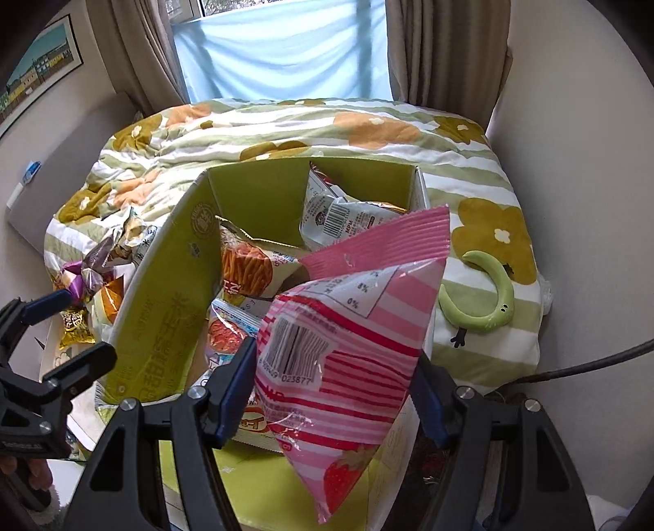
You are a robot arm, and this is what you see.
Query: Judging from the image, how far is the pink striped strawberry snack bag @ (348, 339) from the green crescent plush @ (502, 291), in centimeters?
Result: Approximately 50.5 centimeters.
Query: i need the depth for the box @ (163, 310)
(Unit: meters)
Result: Approximately 0.220 meters.
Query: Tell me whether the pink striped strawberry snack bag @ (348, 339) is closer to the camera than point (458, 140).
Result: Yep.
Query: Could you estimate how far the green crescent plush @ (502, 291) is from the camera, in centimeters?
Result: Approximately 43.6 centimeters.
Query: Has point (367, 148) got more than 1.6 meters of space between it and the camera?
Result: Nope.
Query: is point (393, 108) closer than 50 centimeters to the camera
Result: Nope.
